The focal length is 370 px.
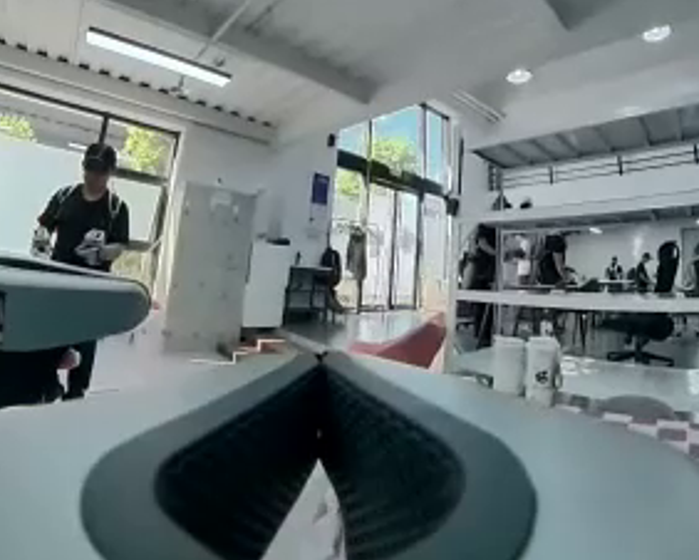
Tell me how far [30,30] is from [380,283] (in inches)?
211.98

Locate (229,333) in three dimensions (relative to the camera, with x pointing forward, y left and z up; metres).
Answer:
(3.755, 1.201, -0.568)

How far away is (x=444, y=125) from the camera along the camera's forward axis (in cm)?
658.6

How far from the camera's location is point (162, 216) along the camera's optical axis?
3776 mm

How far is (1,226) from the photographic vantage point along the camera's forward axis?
279.9 centimetres

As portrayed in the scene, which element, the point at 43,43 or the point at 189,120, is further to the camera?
the point at 189,120

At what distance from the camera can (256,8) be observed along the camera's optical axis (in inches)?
74.60

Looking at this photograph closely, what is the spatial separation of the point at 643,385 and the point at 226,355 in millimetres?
3185

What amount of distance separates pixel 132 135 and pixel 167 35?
1.559 m

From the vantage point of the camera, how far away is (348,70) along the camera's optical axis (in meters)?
2.695

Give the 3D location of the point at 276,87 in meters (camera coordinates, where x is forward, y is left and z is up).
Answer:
(3.059, 0.674, 1.746)

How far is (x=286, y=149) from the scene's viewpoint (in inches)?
171.22

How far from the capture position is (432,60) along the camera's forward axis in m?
2.437

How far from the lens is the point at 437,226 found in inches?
262.25

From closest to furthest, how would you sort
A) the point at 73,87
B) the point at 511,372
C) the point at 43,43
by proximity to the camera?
1. the point at 511,372
2. the point at 43,43
3. the point at 73,87

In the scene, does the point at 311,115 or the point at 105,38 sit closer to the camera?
the point at 105,38

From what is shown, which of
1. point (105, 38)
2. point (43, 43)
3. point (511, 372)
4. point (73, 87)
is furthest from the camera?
point (73, 87)

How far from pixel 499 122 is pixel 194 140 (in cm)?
521.2

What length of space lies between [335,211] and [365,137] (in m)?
1.305

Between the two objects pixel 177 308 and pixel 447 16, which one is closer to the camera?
pixel 447 16

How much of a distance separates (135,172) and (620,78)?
683.0 centimetres

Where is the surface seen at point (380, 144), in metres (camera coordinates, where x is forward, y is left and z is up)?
(5.571, -0.510, 2.096)

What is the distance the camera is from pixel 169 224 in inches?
141.88
